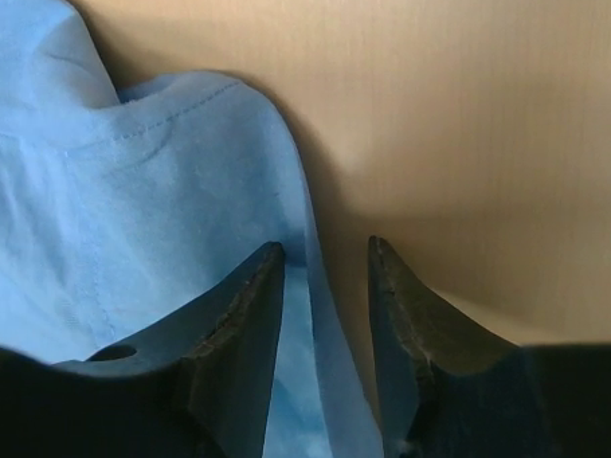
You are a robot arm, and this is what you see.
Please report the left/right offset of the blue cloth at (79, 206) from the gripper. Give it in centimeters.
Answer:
Probably 7.3cm left.
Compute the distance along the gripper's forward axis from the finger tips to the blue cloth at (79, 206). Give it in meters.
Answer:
Around 0.014m to go.
